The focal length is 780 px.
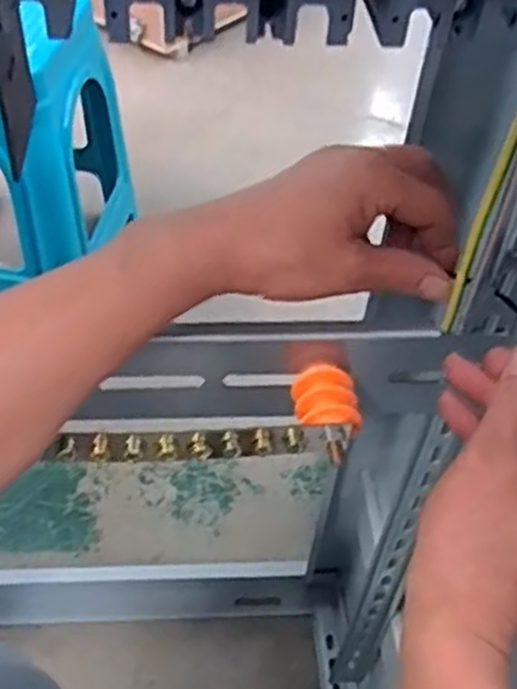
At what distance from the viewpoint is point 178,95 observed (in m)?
1.916

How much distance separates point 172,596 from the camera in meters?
0.943

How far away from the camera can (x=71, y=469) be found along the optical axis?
107.3 cm

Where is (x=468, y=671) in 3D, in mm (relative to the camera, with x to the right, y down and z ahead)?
(79, 124, 290)

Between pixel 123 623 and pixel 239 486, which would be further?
pixel 239 486

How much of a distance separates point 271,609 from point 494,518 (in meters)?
0.710

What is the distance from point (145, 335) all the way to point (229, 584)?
0.641m

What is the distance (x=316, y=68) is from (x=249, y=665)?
1471 millimetres

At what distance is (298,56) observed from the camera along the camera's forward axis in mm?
1911

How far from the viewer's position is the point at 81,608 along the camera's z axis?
0.932 meters

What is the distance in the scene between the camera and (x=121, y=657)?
916mm

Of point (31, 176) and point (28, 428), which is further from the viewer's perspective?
point (31, 176)

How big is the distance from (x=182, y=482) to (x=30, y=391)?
0.752 meters

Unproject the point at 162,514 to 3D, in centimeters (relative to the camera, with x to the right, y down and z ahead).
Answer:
(-13.1, 23.2, 104.3)

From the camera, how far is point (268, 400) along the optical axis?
18.49 inches

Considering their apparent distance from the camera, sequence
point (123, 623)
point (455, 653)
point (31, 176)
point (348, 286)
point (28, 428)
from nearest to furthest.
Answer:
point (455, 653) → point (28, 428) → point (348, 286) → point (123, 623) → point (31, 176)

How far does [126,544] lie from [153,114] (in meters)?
1.236

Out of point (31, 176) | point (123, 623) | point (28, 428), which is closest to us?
point (28, 428)

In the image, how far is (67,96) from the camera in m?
1.048

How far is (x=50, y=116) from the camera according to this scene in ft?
3.360

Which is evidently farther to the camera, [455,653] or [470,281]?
[470,281]

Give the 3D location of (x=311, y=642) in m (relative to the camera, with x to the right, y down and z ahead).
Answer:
(0.064, 0.361, 0.926)

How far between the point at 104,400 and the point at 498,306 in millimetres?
226
